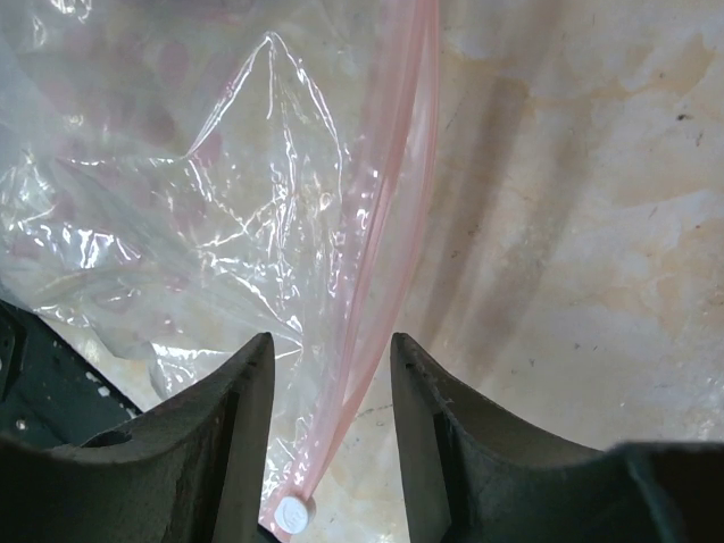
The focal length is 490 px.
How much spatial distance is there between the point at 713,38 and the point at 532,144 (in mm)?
66

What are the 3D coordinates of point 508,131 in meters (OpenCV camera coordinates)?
(0.060, -0.058, 0.205)

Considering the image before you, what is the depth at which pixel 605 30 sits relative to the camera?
187 mm

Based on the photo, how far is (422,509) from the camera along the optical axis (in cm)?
9.4

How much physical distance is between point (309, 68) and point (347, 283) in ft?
0.361

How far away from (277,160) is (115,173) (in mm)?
134

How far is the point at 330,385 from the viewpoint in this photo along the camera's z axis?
24.7 cm

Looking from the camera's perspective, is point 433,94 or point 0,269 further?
point 0,269

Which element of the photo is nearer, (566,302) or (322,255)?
(566,302)

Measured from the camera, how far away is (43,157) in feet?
1.172

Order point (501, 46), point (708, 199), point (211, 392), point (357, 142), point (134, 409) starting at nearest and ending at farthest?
point (211, 392)
point (708, 199)
point (501, 46)
point (357, 142)
point (134, 409)

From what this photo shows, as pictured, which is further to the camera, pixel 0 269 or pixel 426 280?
pixel 0 269

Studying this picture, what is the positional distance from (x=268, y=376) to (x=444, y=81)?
0.154 meters

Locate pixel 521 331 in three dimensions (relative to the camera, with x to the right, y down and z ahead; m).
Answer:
(0.066, 0.025, 0.206)

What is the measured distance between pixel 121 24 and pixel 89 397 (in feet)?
0.834

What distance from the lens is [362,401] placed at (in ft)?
0.793

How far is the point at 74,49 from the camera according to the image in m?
0.334

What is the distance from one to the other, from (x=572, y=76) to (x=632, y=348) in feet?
0.350

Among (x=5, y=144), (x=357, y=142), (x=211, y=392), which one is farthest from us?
(x=5, y=144)

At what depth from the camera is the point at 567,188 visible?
196mm

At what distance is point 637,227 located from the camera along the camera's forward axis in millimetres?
185

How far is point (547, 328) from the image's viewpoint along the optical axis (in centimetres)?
20.1

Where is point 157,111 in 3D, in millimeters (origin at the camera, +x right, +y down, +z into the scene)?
(-127, -99, 299)
